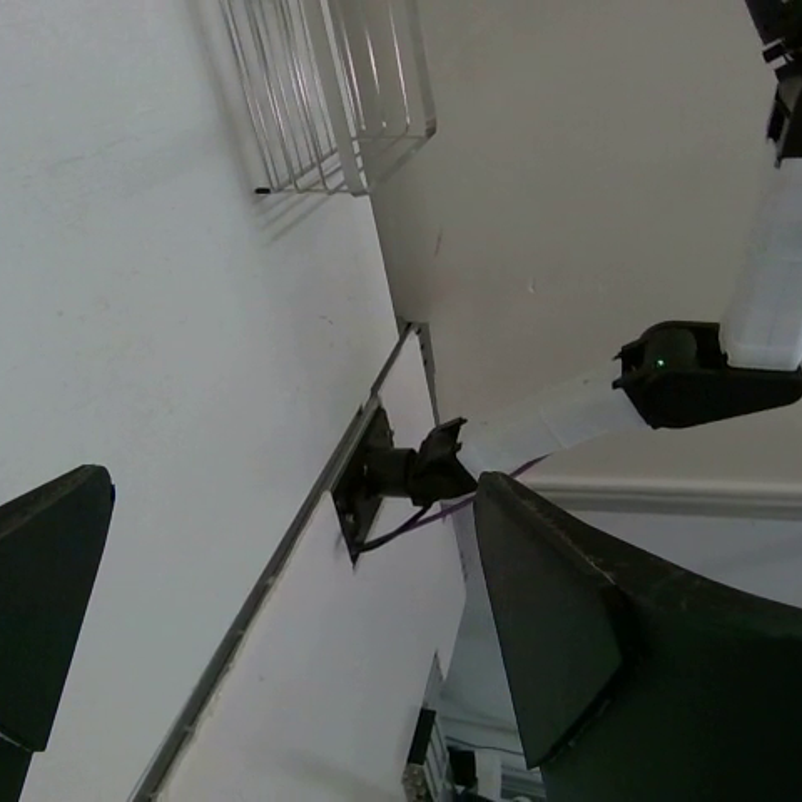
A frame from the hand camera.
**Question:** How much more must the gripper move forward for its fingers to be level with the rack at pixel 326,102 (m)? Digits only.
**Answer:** 0.430

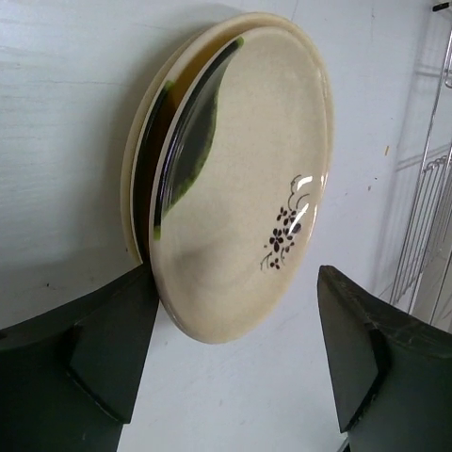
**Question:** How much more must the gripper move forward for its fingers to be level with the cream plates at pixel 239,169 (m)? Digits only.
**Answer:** 0.059

